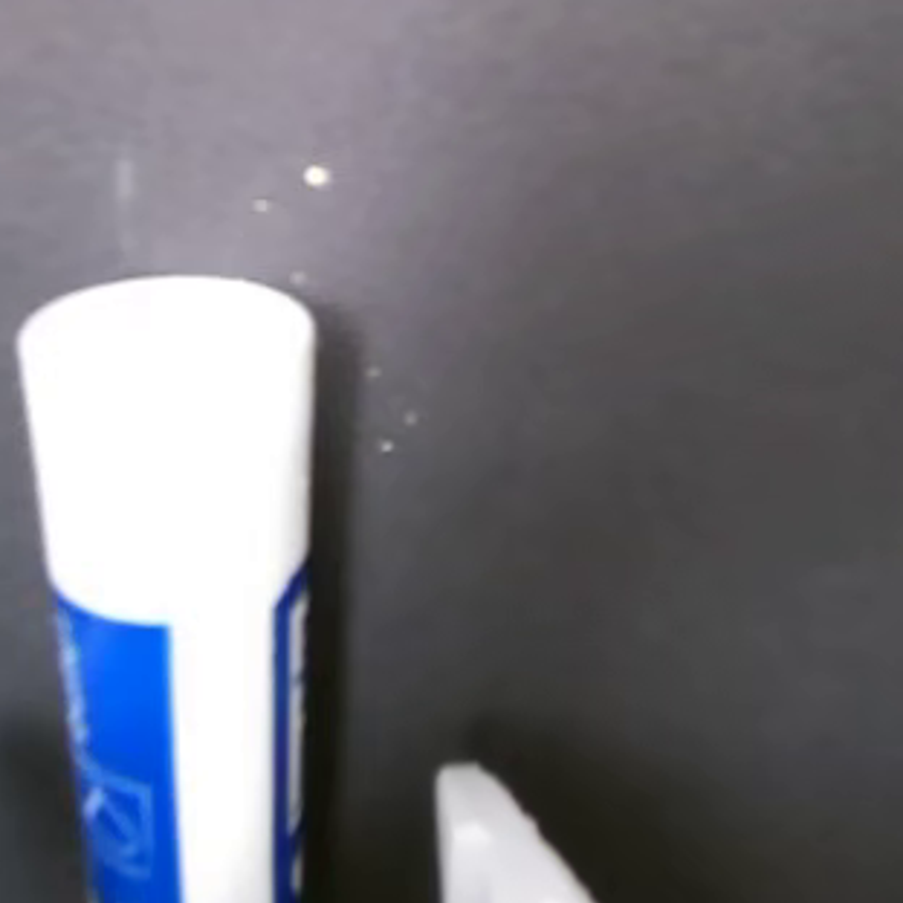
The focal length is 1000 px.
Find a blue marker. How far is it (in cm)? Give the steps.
Location: (169, 617)
Endpoints: (59, 651), (302, 651)
Span in pixels = 302 - 59 = 243 px
Real span ≈ 1.6 cm
Depth = focal length × real span / span in pixels = 1000 × 1.6 / 243 = 6.6 cm
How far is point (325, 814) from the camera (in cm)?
9.2
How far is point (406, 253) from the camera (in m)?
0.071
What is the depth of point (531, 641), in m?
0.083
